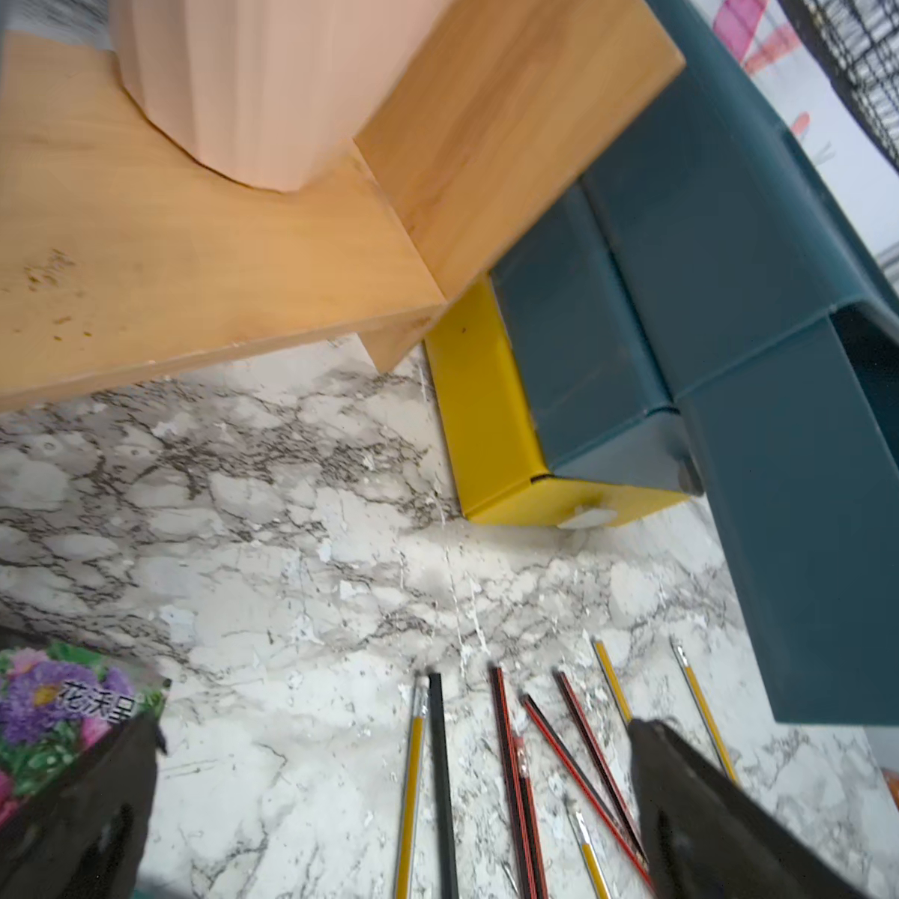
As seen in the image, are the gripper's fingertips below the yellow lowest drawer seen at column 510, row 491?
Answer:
Yes
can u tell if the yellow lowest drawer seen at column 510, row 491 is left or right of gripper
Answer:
Right
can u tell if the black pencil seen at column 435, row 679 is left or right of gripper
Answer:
Right
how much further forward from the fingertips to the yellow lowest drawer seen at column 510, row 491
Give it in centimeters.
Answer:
20.3 centimeters
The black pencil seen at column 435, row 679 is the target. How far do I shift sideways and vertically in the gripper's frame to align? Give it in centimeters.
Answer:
2.5 centimeters to the right and 13.7 centimeters down
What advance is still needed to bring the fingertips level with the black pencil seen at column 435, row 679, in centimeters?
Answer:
13.3 centimeters
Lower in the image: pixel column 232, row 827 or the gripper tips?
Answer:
Pixel column 232, row 827
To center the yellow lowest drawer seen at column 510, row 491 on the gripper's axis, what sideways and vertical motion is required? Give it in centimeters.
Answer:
7.4 centimeters to the right and 6.7 centimeters down
